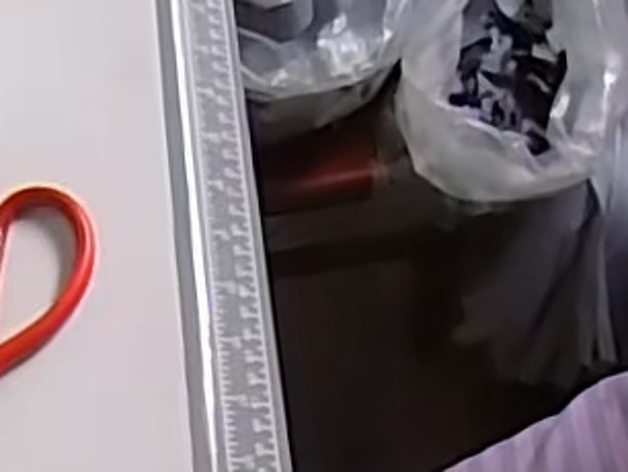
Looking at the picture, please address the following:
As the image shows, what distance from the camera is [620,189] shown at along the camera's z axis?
3.028ft

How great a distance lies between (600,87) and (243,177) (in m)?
0.475

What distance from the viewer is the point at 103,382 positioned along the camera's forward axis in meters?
0.441

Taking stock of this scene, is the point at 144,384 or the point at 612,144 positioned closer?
the point at 144,384

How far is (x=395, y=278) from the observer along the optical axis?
1.145 m

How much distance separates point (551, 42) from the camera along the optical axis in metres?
0.950

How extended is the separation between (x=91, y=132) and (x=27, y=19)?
0.075 m

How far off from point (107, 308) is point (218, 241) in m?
0.058

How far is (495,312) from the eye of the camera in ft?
3.271

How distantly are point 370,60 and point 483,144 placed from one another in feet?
0.346

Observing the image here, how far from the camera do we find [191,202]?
494 millimetres

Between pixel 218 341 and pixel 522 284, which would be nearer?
pixel 218 341

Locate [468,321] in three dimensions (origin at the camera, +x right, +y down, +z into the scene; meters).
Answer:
(0.136, 0.075, 1.014)

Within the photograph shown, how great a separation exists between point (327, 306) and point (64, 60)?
0.652 m

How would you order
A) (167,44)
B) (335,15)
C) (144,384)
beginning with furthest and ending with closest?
(335,15) > (167,44) > (144,384)

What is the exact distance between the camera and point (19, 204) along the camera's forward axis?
1.563ft

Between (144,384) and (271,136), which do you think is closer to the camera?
(144,384)

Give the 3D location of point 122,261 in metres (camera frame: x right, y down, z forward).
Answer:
(-0.076, 0.010, 0.471)

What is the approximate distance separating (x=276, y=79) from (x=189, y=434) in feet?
1.260

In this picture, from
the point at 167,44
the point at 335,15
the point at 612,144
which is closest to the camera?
the point at 167,44

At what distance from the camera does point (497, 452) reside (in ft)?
1.987

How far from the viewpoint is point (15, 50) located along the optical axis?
52.5 cm

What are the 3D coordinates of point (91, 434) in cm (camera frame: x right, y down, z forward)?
(-8.1, 7.2, 42.9)
